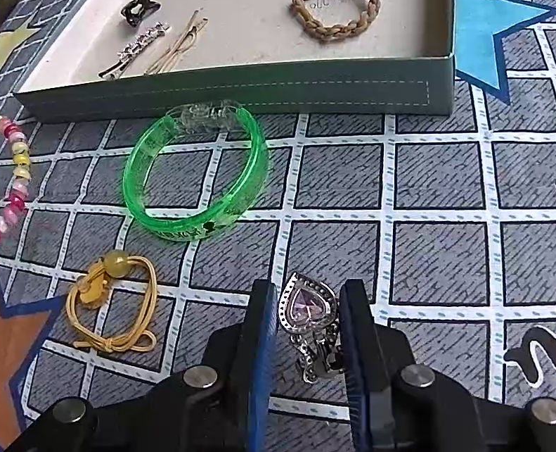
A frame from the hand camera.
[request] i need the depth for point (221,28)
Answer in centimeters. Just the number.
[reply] 26.1
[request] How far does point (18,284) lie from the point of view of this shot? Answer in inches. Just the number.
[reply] 8.8
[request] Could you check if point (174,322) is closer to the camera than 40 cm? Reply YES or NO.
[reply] YES
